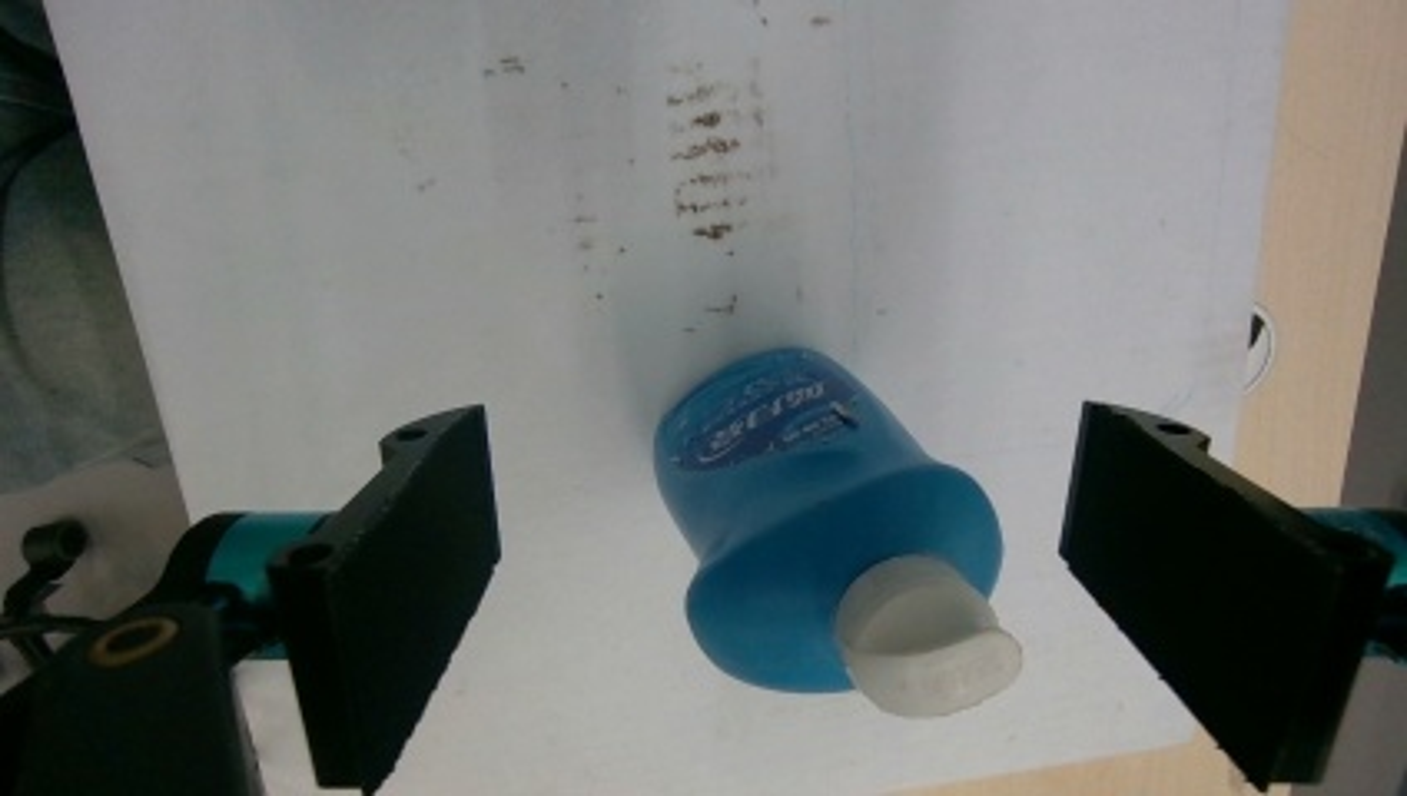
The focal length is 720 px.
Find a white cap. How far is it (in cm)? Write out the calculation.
Position in the image: (930, 655)
Edge pixels: (856, 687), (979, 597)
Span in the image = √((979 − 856)² + (687 − 597)²) = 152 px
Physical span ≈ 3.2 cm
Depth = focal length × physical span ÷ span in the image = 720 × 3.2 ÷ 152 = 15.2 cm
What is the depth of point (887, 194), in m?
0.315
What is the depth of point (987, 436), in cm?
35.1
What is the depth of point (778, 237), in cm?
31.4
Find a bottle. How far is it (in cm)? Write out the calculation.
Position in the image: (841, 535)
Edge pixels: (697, 567), (986, 504)
Span in the image = √((986 − 697)² + (567 − 504)²) = 296 px
Physical span ≈ 7.4 cm
Depth = focal length × physical span ÷ span in the image = 720 × 7.4 ÷ 296 = 18.0 cm
